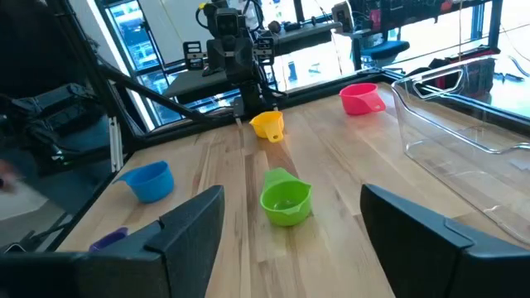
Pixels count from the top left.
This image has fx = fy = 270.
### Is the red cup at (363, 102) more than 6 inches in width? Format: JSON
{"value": false}

